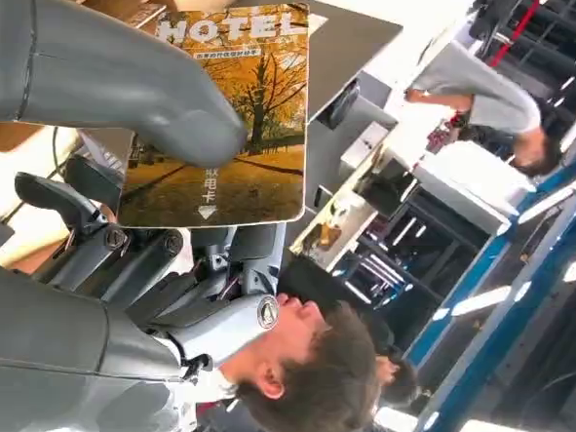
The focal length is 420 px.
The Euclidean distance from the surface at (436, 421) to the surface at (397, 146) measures 2.2m.
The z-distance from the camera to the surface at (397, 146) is 3.1m.
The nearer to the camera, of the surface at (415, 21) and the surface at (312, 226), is the surface at (415, 21).
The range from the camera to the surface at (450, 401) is 3.6m.
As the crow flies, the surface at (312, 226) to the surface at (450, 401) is 2.0m.
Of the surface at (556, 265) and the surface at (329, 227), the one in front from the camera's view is the surface at (329, 227).
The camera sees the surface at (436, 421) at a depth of 3.5m.
